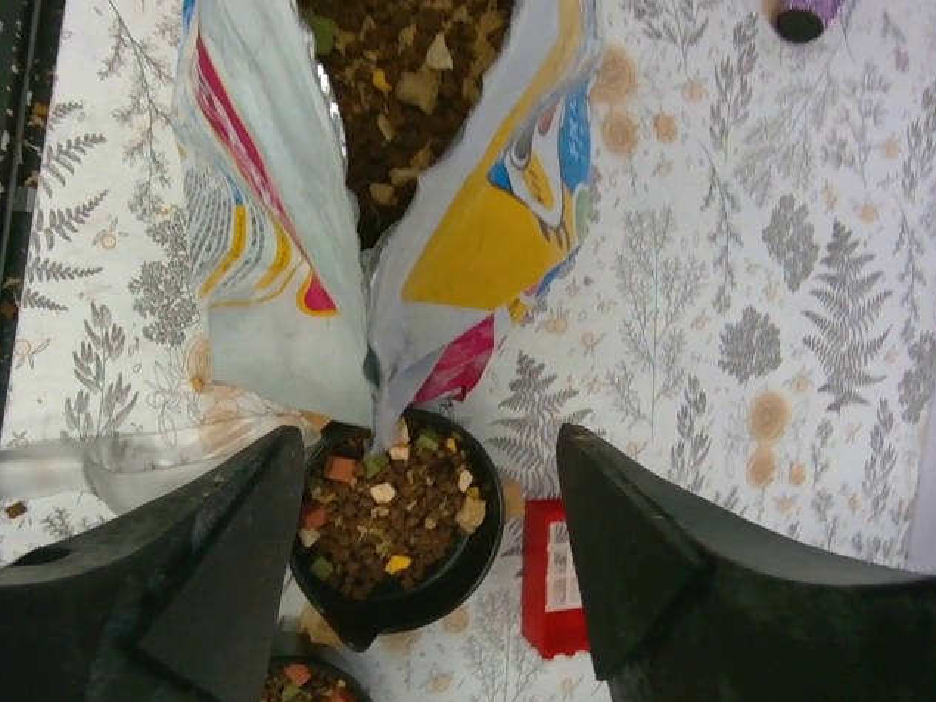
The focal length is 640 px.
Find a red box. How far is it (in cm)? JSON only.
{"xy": [553, 623], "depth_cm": 44.6}
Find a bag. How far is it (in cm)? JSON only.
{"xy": [488, 235], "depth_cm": 17.9}
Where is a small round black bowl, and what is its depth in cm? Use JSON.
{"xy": [397, 611], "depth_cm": 37.6}
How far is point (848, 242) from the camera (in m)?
0.521
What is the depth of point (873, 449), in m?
0.543
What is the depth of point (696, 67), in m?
0.466
